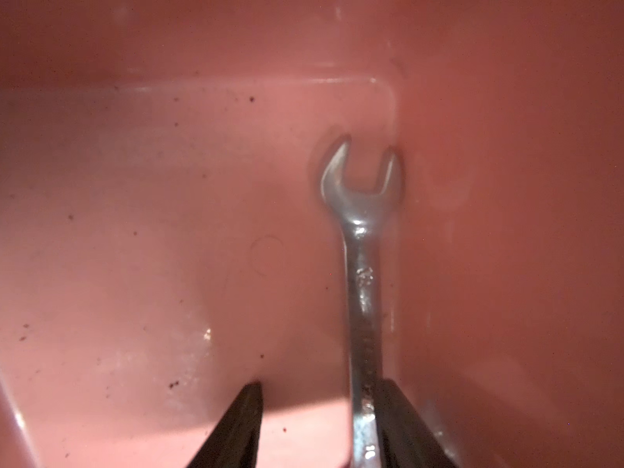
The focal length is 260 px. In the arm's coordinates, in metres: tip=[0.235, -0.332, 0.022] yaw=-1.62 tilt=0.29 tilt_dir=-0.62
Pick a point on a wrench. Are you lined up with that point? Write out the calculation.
Wrench: at (361, 284)
Where the gripper would land: (321, 375)
Gap right in the image ≈ 0.015 m
Gap up in the image ≈ 0.035 m
Image right, in the arm's axes = (cos(yaw), sin(yaw)) = (cos(-1.62), sin(-1.62)) = (-0.049, -0.999)
Image up, in the arm's axes = (-sin(yaw), cos(yaw)) = (0.999, -0.049)
Move = gap right · image right + gap up · image up = 0.015 · (-0.049, -0.999) + 0.035 · (0.999, -0.049) = (0.034, -0.017) m
Target = tip + move = (0.235, -0.332) + (0.034, -0.017) = (0.269, -0.349) m
Length of the move = √(0.034² + (-0.017)²) = 0.038 m
Lined up (within 0.02 m)? 0.038 ≥ 0.02, so no
